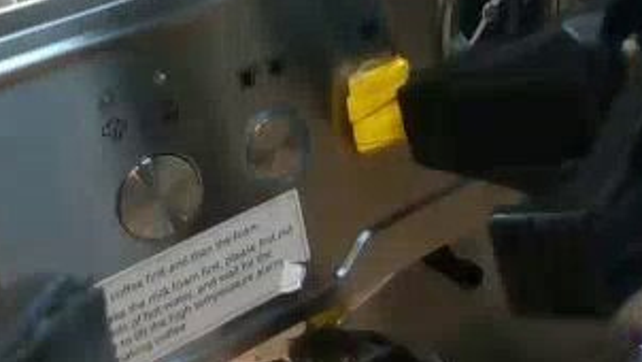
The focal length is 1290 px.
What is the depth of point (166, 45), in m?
0.28
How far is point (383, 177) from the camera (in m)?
0.33
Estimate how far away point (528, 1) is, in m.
0.35
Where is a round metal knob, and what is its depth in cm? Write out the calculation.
Position in the image: (160, 199)
Endpoints: (117, 196), (203, 196)
Apparent size = 203 - 117 = 86 px
True size ≈ 2.0 cm
Distance from the camera = focal length · true size / apparent size = 1290 · 2.0 / 86 = 30.0 cm
